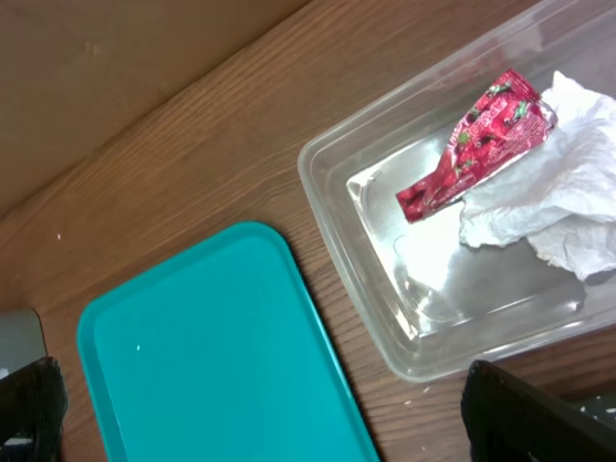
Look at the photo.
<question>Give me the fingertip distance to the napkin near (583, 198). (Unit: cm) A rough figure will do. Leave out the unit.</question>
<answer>28</answer>
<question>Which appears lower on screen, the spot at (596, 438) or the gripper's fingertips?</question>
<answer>the spot at (596, 438)</answer>
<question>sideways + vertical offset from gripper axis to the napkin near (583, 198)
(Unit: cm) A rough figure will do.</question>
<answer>21 right / 2 down</answer>
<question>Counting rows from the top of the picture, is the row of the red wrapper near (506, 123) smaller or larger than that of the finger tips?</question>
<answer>smaller</answer>
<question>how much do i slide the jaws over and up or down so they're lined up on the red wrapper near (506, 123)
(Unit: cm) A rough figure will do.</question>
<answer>18 right / 1 up</answer>
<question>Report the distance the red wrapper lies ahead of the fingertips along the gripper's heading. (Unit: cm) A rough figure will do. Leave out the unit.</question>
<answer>25</answer>
